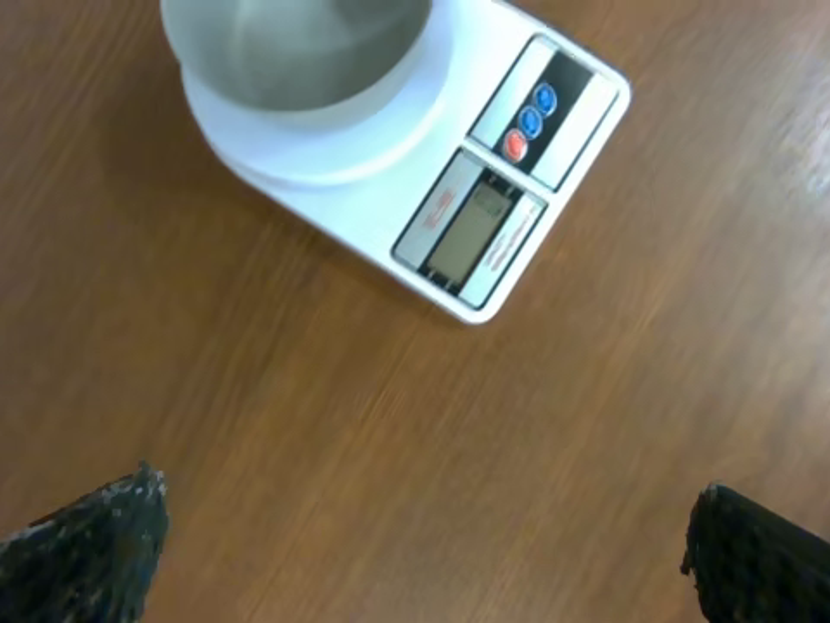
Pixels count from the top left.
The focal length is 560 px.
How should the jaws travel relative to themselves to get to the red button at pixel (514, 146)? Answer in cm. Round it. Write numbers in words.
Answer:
Right four centimetres, then up two centimetres, then forward twenty-three centimetres
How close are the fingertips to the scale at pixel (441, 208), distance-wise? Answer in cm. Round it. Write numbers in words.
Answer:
Twenty-one centimetres
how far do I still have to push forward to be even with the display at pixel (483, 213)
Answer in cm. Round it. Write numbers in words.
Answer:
Twenty-one centimetres
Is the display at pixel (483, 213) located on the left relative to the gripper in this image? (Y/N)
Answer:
N
